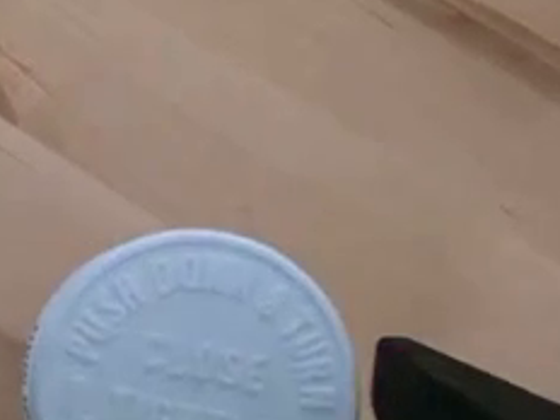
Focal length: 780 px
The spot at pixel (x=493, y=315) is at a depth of 215 mm.
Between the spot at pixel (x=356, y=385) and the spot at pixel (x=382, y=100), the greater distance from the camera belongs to the spot at pixel (x=382, y=100).
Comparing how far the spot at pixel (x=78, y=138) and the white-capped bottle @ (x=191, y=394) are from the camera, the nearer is the white-capped bottle @ (x=191, y=394).
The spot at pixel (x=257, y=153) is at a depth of 208 mm.
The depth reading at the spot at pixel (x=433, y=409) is 97 mm.
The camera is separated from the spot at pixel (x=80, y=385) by 97 mm.
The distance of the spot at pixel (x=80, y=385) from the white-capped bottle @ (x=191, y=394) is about 14 mm.
